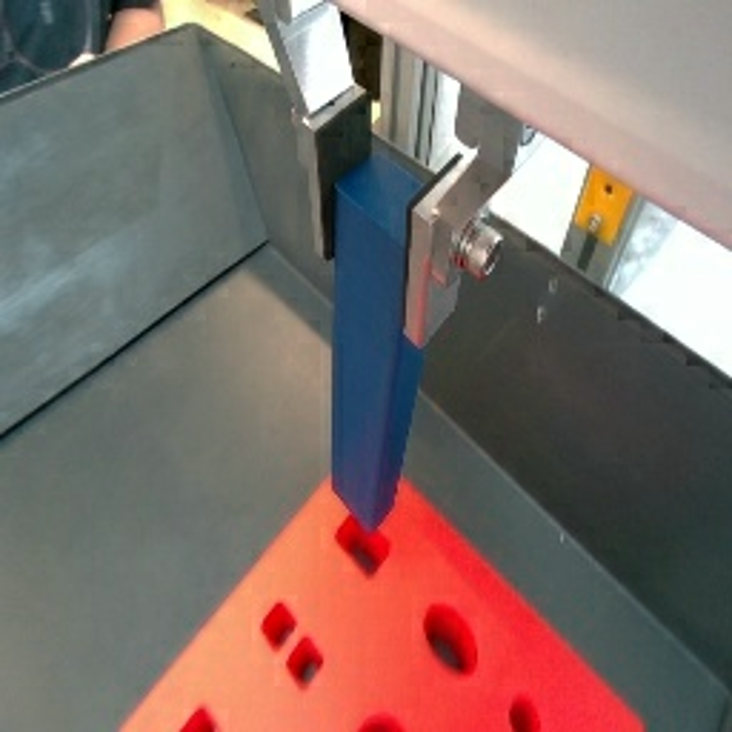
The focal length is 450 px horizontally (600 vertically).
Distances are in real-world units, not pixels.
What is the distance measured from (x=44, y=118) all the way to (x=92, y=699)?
407 mm

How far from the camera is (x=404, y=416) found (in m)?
0.185

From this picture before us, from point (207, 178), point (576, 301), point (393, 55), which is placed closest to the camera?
point (576, 301)

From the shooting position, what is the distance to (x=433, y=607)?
0.979 ft

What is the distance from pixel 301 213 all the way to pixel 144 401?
0.219 meters

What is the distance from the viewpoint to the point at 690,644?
1.079 feet

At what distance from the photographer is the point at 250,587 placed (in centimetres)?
30.1

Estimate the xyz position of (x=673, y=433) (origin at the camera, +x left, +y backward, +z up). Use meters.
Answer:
(-0.212, -0.297, -0.034)

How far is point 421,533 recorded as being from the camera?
32.2cm

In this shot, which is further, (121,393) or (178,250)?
(178,250)

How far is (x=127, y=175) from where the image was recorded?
478 millimetres

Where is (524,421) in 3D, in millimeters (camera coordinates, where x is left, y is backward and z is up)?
(-141, -375, -35)

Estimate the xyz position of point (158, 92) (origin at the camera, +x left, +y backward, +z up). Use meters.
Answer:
(0.224, -0.498, 0.231)

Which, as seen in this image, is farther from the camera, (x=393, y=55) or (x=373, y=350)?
(x=393, y=55)

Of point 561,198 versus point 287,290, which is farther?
point 287,290

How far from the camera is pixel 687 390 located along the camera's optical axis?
0.932 ft

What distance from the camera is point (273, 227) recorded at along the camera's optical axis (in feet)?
1.770

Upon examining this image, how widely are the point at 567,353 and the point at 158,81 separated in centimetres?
47.7

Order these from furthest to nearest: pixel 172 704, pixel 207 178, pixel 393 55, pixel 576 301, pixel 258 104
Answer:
pixel 207 178
pixel 258 104
pixel 393 55
pixel 576 301
pixel 172 704

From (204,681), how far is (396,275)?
9.51 inches

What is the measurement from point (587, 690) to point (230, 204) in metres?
0.491

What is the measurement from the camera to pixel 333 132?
0.422 feet

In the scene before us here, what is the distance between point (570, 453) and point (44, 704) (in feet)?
1.346
